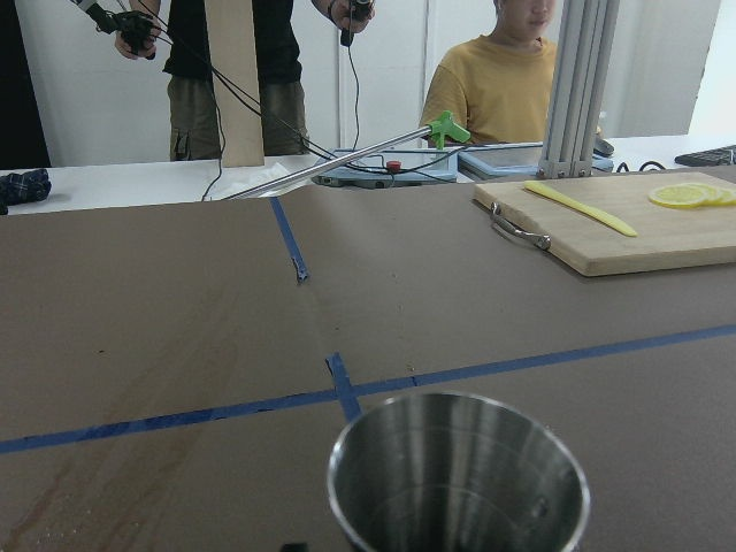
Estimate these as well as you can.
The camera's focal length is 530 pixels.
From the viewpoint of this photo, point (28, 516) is twenty-three centimetres away.
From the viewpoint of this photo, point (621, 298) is forty-two centimetres away.
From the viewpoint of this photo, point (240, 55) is one hundred thirteen centimetres away.
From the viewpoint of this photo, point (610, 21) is sixty-four centimetres away.
